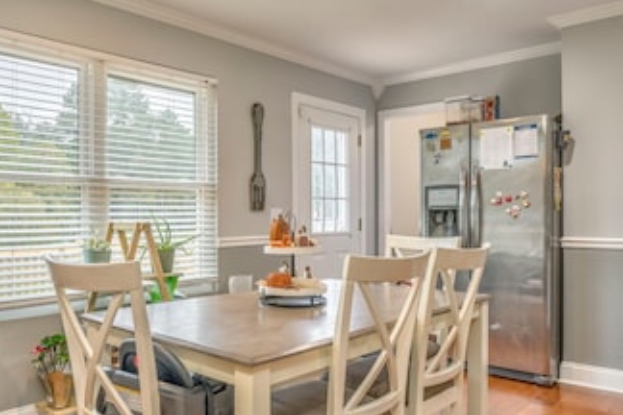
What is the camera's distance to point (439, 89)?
17.0 feet

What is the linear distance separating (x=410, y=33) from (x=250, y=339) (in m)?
3.19

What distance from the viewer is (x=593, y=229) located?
3990 mm

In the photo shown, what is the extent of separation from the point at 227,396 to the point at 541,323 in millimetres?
2936

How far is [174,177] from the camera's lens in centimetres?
365

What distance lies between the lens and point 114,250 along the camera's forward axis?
10.6 ft

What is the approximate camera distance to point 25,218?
2844mm

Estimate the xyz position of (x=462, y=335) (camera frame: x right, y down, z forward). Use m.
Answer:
(0.61, 0.53, 2.32)

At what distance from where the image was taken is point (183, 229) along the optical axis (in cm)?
372

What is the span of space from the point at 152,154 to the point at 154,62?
0.59 meters

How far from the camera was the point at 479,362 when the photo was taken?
105 inches

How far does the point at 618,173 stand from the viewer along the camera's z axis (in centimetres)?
391

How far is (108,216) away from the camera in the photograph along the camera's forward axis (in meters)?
3.24

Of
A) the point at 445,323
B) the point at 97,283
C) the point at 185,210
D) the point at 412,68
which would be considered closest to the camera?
the point at 97,283

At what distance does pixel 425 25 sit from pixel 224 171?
1.75 m

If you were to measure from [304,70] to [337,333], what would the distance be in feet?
11.4

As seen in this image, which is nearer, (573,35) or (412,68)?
(573,35)

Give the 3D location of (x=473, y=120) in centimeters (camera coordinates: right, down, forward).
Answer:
(131, -71, 478)

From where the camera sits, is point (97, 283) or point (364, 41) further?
point (364, 41)

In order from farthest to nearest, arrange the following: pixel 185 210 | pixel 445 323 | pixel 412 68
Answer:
1. pixel 412 68
2. pixel 185 210
3. pixel 445 323

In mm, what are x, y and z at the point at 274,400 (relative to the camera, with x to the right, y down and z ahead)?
(-141, 694, 1927)

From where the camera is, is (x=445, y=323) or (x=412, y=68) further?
(x=412, y=68)

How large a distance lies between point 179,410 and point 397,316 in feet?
2.89
